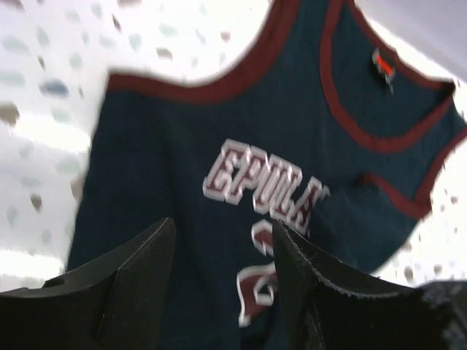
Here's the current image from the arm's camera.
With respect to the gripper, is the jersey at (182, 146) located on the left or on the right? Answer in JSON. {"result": "left"}
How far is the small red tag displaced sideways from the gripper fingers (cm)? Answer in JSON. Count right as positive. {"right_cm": 20}
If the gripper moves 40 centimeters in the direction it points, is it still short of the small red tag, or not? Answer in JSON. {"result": false}
